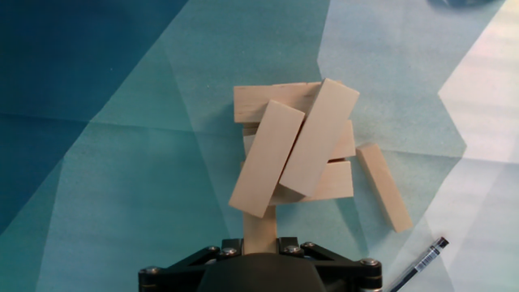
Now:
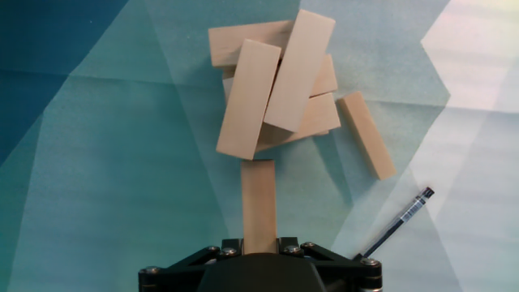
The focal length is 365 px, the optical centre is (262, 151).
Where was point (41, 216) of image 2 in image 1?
[60, 259]
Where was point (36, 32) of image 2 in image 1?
[57, 79]
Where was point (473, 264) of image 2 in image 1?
out of view
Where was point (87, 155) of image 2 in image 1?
[106, 199]
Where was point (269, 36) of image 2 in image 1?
[294, 98]
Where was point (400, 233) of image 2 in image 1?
[414, 281]
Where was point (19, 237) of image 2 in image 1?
[37, 278]
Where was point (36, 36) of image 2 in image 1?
[58, 83]
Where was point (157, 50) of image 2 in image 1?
[177, 98]
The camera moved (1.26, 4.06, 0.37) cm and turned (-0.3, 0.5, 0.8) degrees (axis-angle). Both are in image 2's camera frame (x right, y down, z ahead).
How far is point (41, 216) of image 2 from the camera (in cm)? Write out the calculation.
Same point in image 1: (60, 259)
Lens distortion: small
Corrected for the turn = (60, 259) rotated by (0.3, -0.5, -0.8) degrees = (58, 260)
Parallax in y = 260 - 216 = 44 px
Pixels from centre = 260 - 151 = 109 px
Depth = (focal length * move down - pixels from centre * move ahead) / parallax = (365 * 4.06 - 109 * 0.37) / 44 = (1481.9 - 40.33) / 44 = 1441.57 / 44 = 32.8 cm
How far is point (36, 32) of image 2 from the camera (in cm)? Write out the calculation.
Same point in image 1: (57, 79)
Lens distortion: small
Corrected for the turn = (57, 79) rotated by (0.3, -0.5, -0.8) degrees = (52, 80)
Parallax in y = 80 - 32 = 48 px
Pixels from centre = 80 - 151 = -71 px
Depth = (focal length * move down - pixels from centre * move ahead) / parallax = (365 * 4.06 - (-71) * 0.37) / 48 = (1481.9 - (-26.27)) / 48 = 1508.17 / 48 = 31.4 cm
